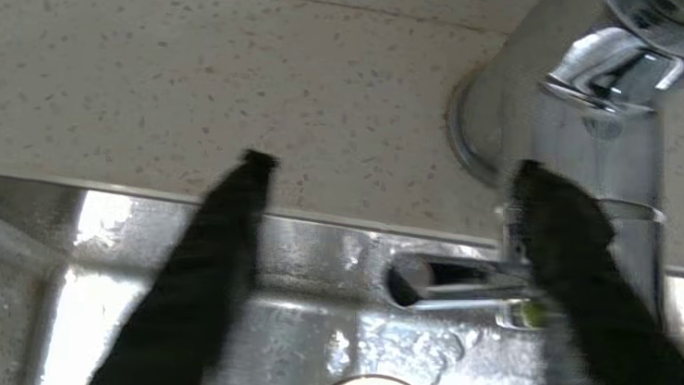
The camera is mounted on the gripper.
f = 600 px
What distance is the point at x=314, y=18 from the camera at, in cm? ~24.2 cm.
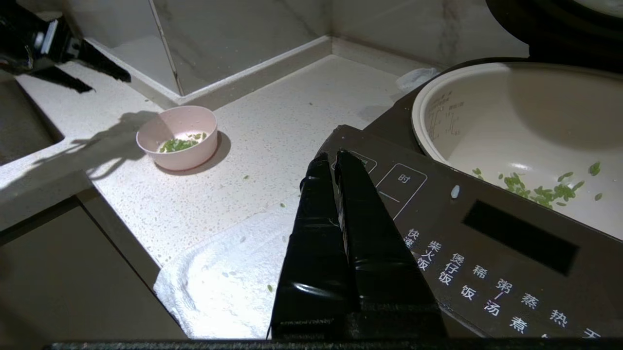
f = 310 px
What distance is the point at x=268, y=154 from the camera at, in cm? ~49.1 cm.
